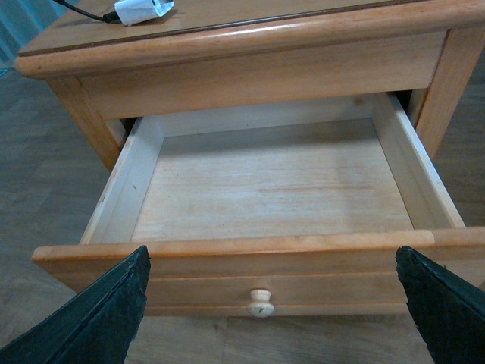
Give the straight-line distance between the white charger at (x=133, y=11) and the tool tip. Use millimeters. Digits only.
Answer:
299
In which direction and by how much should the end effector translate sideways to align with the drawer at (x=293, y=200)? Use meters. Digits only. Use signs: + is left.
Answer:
-0.055
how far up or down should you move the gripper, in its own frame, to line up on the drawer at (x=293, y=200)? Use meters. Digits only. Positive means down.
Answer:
0.138
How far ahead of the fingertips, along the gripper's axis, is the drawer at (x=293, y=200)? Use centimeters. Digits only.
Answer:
24.6
